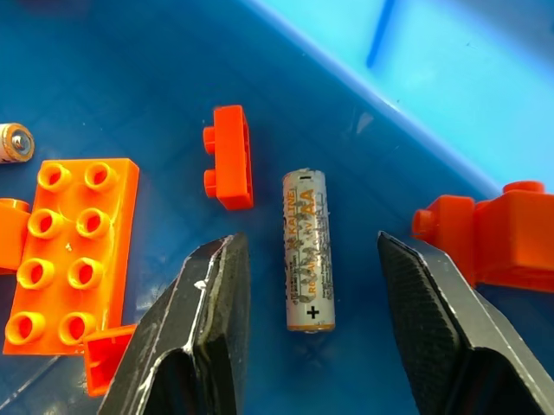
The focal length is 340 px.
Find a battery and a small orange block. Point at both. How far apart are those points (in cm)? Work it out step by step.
Battery: at (310, 303), depth ≈ 9.4 cm
Small orange block: at (228, 181), depth ≈ 10.2 cm
Gap in the image plane ≈ 4.1 cm
Depth gap = 10.2 − 9.4 = 0.8 cm
Straight-line distance = √(gap in the image plane² + depth gap²) = √(4.1² + 0.8²) = 4.2 cm
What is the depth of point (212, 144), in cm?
10.8
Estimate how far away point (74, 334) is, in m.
0.096
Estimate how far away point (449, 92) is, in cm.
11.7
